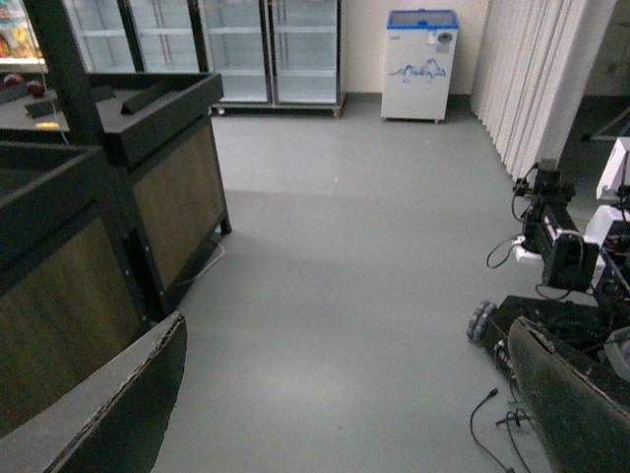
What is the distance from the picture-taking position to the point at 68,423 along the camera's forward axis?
0.06m

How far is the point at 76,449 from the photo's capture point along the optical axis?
0.06 meters

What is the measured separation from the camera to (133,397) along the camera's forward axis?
75 mm

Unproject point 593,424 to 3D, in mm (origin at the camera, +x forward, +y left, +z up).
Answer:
(74, -53, -35)

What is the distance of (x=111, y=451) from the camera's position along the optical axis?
7.0 cm

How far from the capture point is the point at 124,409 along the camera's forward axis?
0.238ft

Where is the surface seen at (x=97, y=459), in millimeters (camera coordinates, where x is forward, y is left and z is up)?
(66, 37, -37)

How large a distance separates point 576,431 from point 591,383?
0.01 meters

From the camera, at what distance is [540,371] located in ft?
0.29

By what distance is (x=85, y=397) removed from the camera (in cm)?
6.9

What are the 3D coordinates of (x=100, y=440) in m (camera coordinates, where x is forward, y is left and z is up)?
(0.067, 0.037, -0.034)

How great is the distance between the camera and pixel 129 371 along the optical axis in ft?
0.25

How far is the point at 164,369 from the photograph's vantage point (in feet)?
0.28
